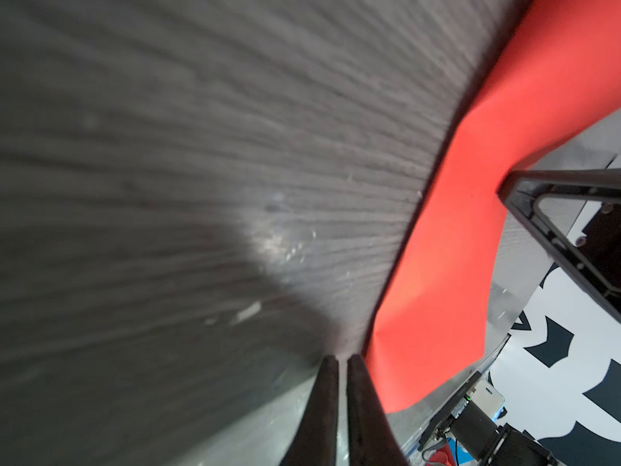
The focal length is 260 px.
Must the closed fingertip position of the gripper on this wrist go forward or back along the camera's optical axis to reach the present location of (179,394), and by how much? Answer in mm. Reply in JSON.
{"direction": "back", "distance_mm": 32}

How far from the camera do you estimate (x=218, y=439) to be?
3.21 inches

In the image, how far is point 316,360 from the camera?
9.4cm

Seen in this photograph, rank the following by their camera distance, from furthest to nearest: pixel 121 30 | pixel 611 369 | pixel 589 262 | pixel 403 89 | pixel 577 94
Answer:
pixel 611 369, pixel 589 262, pixel 577 94, pixel 403 89, pixel 121 30

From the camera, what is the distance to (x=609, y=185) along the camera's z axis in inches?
3.78

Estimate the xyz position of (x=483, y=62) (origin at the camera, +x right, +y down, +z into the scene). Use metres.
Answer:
(0.047, -0.044, 0.065)

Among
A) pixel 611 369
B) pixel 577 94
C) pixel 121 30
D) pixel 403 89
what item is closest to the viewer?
pixel 121 30

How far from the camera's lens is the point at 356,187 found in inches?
2.51

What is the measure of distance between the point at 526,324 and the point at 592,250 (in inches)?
25.96

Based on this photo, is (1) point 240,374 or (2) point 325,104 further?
(1) point 240,374

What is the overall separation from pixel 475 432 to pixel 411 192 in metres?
0.50

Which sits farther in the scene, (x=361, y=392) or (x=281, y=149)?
(x=361, y=392)

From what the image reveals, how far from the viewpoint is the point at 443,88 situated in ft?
0.21

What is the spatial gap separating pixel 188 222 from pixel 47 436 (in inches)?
1.66

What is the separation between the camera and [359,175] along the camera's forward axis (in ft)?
0.20

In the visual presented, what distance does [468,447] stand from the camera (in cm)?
39.9

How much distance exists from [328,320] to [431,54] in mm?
75

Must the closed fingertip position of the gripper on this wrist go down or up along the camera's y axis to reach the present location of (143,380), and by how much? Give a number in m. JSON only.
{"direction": "up", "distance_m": 0.021}

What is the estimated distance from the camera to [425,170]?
0.249 ft

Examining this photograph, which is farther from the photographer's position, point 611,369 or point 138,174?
point 611,369

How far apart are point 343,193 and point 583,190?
0.12 meters

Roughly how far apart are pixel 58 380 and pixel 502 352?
2.788 ft

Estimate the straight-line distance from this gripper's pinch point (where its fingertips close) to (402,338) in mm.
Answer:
45

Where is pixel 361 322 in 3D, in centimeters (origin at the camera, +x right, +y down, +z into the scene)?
(2.0, 3.2, 10.1)

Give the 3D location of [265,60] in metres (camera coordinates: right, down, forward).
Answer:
(-0.007, -0.025, 0.040)

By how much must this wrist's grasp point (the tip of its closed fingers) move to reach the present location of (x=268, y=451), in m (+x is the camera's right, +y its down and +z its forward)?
(-0.026, 0.031, 0.010)

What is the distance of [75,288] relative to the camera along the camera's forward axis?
0.137ft
